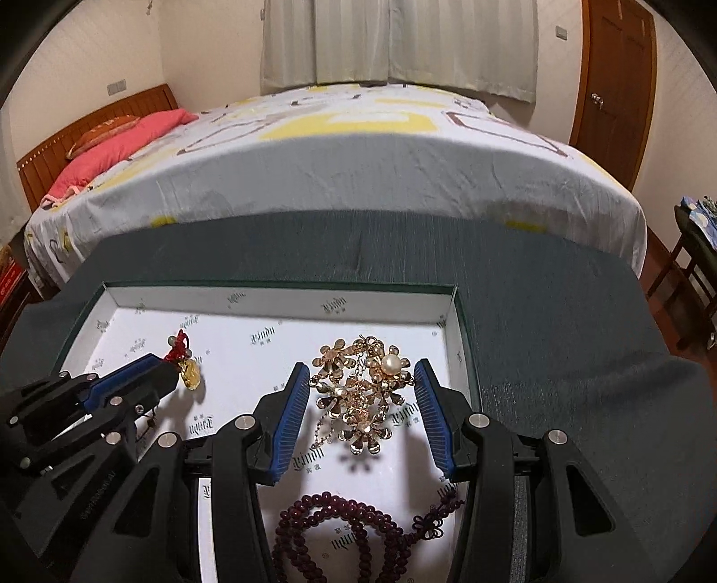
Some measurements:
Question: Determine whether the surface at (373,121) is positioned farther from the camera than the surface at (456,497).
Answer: yes

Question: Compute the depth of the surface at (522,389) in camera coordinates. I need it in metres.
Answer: 0.15 m

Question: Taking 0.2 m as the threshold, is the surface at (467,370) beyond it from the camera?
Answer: no

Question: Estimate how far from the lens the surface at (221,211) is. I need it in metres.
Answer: 0.36 m

